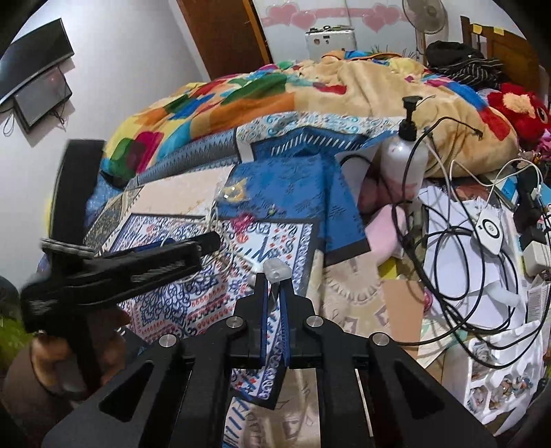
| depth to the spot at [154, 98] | 146 cm |
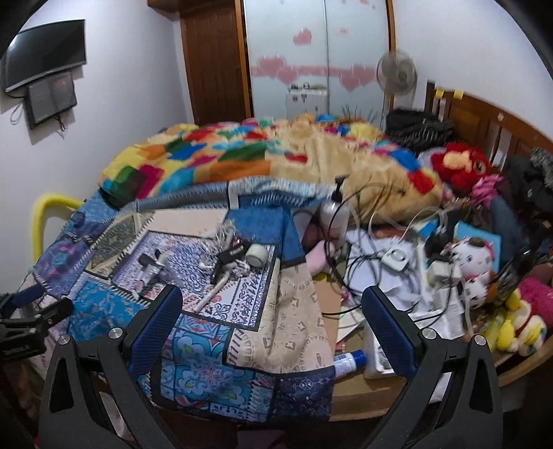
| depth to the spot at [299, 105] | 152 cm |
